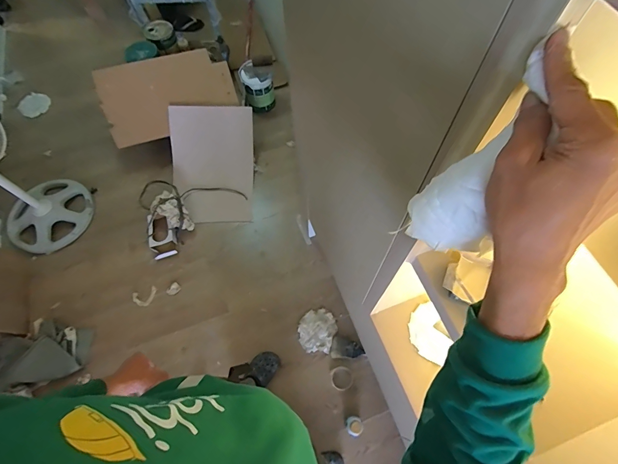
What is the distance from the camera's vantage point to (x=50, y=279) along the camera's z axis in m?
1.598

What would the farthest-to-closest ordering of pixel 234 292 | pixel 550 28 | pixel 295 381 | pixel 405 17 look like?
pixel 234 292 > pixel 295 381 > pixel 405 17 > pixel 550 28

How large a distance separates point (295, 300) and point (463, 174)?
53.31 inches

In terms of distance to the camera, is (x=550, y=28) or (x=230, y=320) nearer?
(x=550, y=28)

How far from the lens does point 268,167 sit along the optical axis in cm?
188.5

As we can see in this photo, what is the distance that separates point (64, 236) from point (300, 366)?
4.291 ft

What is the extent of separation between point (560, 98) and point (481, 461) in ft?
0.865

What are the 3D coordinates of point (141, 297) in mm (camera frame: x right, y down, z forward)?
(-771, 300, 1569)

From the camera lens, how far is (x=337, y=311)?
5.006ft

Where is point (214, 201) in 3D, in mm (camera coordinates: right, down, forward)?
(-492, -157, 1783)

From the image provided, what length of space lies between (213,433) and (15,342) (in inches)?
63.06

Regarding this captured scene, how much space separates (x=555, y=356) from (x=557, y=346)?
18 millimetres

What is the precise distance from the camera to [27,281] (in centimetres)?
158.9

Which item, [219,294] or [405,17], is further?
[219,294]

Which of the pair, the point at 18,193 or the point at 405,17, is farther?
the point at 18,193

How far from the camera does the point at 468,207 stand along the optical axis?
0.871ft

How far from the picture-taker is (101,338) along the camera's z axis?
149.8 cm

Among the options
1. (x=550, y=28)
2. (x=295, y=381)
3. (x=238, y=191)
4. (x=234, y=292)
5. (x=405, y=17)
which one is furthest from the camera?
(x=238, y=191)

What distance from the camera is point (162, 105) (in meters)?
1.777

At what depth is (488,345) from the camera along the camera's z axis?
0.805 ft

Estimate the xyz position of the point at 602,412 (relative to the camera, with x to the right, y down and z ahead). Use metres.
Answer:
(0.449, 0.276, 0.521)

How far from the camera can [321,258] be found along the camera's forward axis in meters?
1.619

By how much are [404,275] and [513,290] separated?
78.5 centimetres
